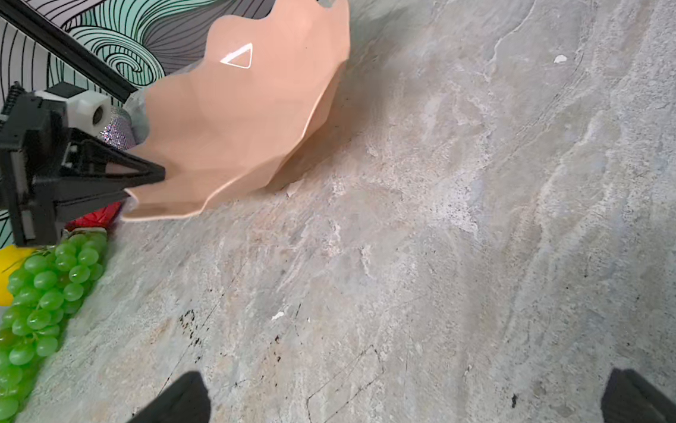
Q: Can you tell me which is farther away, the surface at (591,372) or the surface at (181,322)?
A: surface at (181,322)
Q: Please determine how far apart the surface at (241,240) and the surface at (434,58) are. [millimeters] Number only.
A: 236
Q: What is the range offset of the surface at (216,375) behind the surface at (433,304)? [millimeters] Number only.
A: 89
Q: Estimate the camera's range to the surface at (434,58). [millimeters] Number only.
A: 346
